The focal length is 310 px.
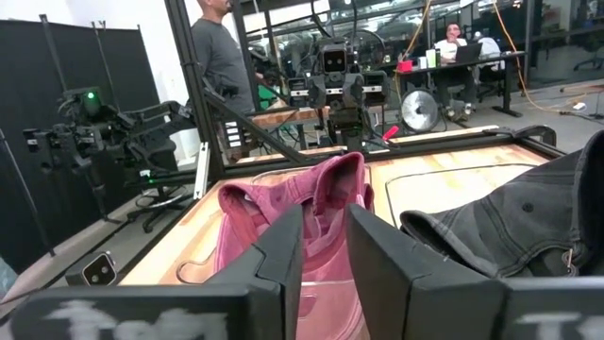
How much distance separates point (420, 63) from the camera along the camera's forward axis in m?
4.057

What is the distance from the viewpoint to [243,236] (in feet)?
1.097

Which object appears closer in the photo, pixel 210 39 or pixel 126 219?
pixel 210 39

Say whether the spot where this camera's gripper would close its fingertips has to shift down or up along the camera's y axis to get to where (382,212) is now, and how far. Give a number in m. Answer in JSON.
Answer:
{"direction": "down", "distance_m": 0.054}

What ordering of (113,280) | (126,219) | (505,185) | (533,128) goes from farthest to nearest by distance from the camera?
(126,219), (533,128), (113,280), (505,185)

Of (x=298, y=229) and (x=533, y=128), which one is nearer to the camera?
(x=298, y=229)

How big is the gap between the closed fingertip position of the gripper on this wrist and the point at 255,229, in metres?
0.256

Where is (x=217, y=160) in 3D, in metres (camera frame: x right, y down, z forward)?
(-0.219, -0.021, 0.798)

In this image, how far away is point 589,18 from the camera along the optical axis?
415.2cm

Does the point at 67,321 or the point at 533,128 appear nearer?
the point at 67,321

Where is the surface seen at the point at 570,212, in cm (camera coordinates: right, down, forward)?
(23.7, 3.9, 26.7)

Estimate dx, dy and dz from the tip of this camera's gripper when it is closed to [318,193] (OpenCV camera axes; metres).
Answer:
(0.010, 0.011, 0.259)

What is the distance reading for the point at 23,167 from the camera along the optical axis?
227.0 centimetres

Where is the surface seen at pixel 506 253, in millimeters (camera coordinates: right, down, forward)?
(195, 81, 289)

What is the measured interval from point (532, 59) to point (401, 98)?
2.140 meters

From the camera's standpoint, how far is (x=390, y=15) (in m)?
4.277

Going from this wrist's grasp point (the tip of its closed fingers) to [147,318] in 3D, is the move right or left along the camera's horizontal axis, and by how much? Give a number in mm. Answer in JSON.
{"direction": "left", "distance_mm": 28}

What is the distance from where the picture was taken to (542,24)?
168.48 inches

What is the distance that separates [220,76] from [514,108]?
4.243 m

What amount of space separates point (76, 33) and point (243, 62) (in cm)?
182.6

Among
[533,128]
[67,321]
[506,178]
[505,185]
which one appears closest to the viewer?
[67,321]

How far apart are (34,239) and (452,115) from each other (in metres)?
4.854

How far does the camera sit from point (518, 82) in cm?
455.7

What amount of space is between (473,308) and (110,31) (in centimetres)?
385.2

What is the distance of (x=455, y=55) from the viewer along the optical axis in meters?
3.993

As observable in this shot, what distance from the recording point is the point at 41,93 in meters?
2.434

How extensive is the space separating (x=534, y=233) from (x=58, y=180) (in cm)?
321.9
